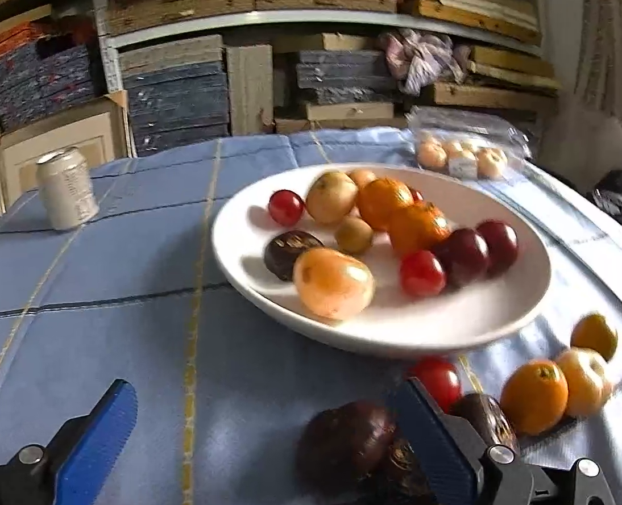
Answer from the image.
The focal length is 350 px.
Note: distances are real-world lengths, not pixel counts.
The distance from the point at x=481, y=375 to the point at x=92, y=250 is 34.4 cm.
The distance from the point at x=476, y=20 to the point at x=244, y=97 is 102.0 cm.
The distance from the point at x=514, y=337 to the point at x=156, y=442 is 22.5 cm.
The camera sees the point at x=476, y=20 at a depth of 108.6 cm.
